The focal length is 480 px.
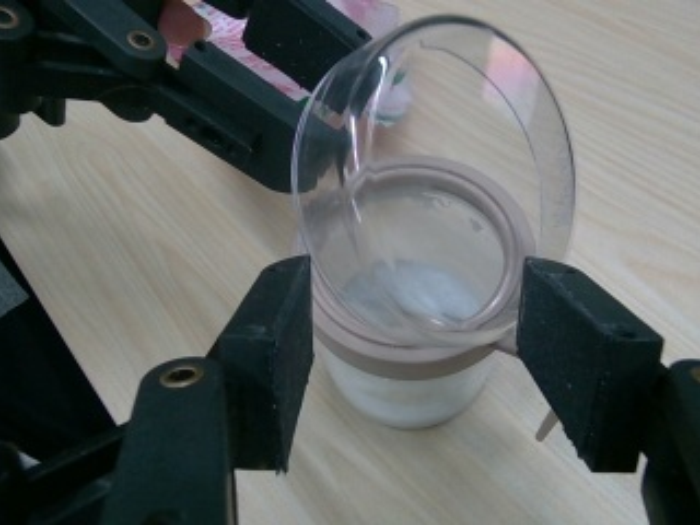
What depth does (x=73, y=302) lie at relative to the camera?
0.870 feet

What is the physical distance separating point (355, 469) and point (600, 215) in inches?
7.42

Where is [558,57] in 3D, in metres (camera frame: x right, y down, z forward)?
(0.150, -0.147, 0.331)

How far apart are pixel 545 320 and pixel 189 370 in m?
0.060

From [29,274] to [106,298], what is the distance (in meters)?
0.053

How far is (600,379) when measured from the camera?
0.221ft

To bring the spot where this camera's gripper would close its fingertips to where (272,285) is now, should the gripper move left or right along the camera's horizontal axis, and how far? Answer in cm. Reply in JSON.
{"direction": "left", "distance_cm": 2.9}

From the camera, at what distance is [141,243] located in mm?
281

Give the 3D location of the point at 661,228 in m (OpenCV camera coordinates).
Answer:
(0.171, -0.019, 0.251)

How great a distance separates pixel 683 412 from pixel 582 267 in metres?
0.204

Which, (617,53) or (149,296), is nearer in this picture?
(149,296)

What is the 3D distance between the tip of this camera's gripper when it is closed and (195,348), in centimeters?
16.4

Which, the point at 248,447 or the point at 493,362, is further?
the point at 493,362

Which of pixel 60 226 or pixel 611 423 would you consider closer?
pixel 611 423

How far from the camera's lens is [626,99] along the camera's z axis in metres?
0.304

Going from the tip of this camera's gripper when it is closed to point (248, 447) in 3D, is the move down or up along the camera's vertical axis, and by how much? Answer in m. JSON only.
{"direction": "down", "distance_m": 0.021}

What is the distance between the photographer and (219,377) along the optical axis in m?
0.065

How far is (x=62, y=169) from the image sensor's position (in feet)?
1.050

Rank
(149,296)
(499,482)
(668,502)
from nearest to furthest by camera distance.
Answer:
(668,502) < (499,482) < (149,296)

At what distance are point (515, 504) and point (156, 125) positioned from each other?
1.028 ft

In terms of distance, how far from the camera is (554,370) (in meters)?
0.081

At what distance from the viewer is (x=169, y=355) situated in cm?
24.2

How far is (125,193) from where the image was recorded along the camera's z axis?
30.3 cm

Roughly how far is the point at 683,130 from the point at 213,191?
11.64 inches

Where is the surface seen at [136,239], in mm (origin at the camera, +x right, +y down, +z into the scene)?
(-124, -13, 283)

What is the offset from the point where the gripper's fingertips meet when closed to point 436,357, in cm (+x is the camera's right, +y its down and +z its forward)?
(1.3, 2.4, 4.0)

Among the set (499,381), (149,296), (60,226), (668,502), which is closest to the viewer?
(668,502)
